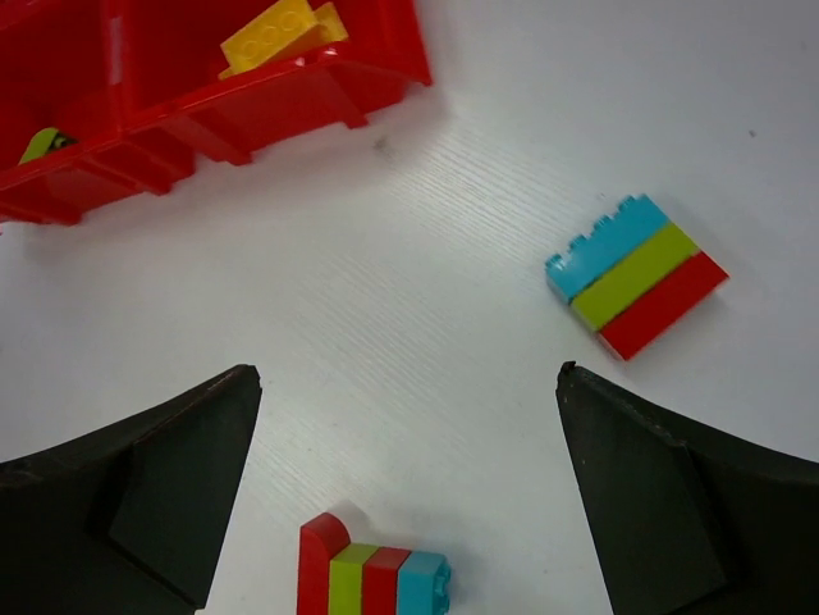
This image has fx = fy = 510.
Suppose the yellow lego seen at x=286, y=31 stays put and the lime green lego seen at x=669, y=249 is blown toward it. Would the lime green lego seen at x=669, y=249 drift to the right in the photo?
no
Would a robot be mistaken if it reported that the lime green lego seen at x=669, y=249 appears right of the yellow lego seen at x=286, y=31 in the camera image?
no
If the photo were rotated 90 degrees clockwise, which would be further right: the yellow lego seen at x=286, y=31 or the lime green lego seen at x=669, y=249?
the yellow lego
